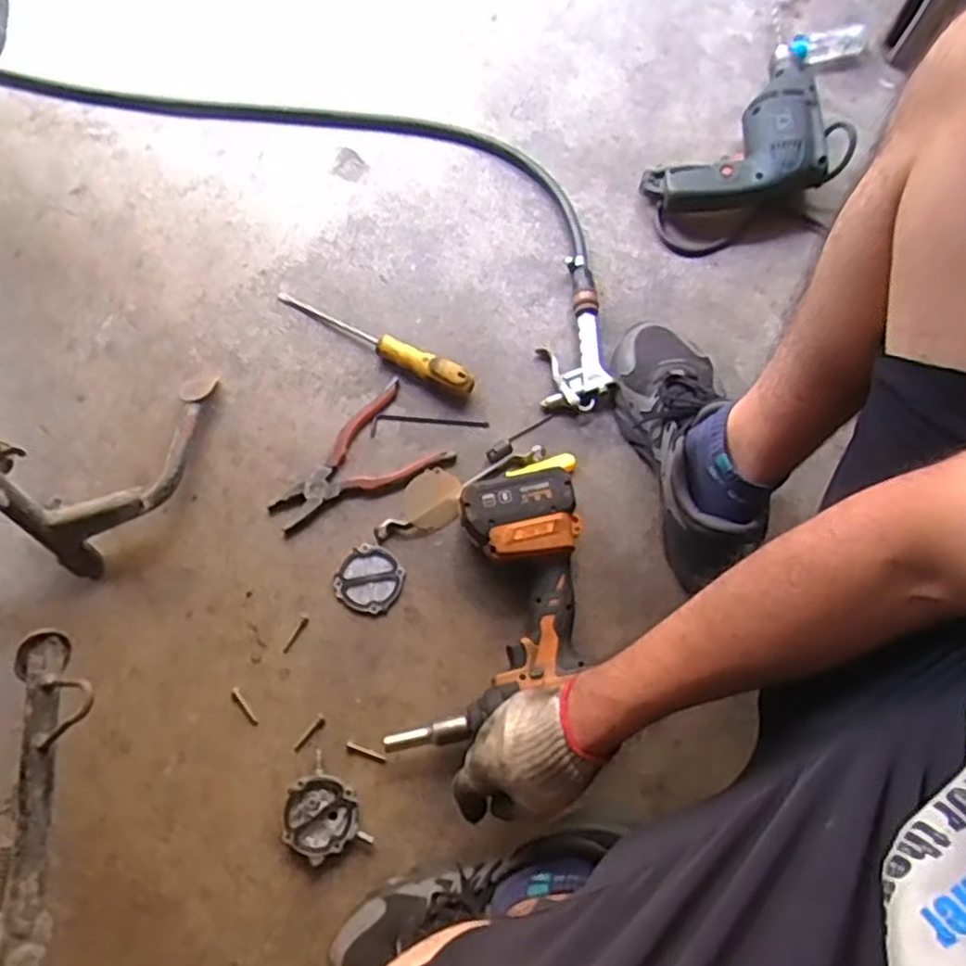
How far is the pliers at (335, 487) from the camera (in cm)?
74.8
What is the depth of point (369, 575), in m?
0.716
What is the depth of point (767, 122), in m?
0.808
